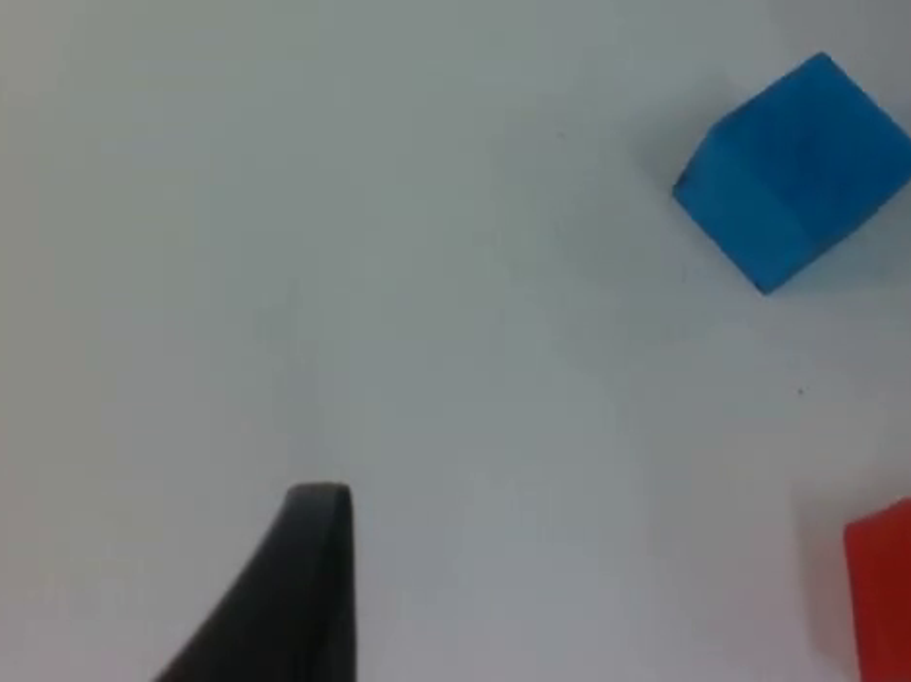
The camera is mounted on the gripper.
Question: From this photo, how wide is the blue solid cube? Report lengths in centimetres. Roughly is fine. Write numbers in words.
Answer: seven centimetres

